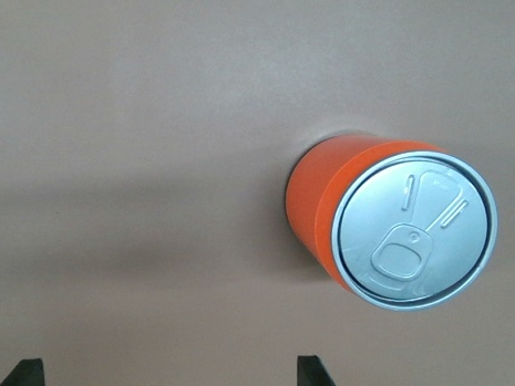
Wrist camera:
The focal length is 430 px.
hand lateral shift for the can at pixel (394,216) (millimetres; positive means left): -206
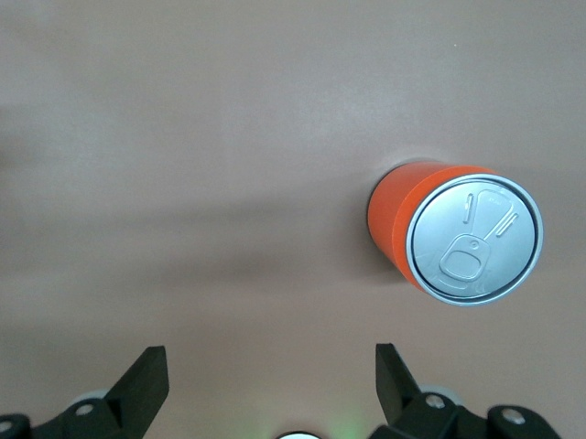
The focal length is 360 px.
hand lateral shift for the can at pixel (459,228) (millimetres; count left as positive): -210
